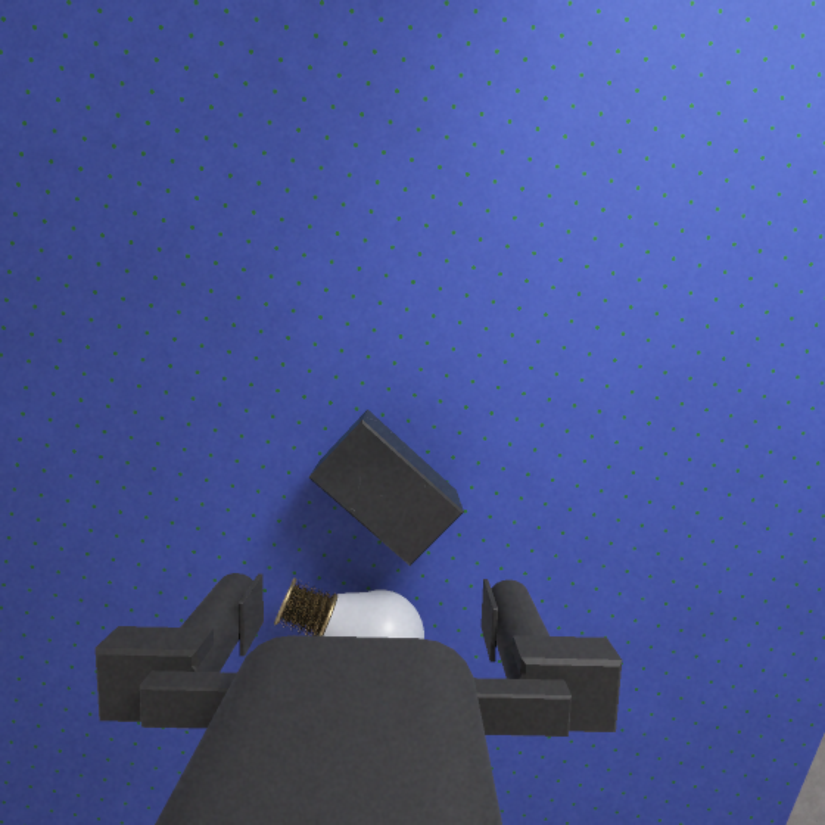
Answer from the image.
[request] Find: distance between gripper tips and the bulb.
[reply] 0.105 meters.
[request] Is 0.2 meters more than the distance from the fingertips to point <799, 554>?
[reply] No.
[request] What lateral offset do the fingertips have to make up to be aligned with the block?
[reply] Right by 0.001 meters.
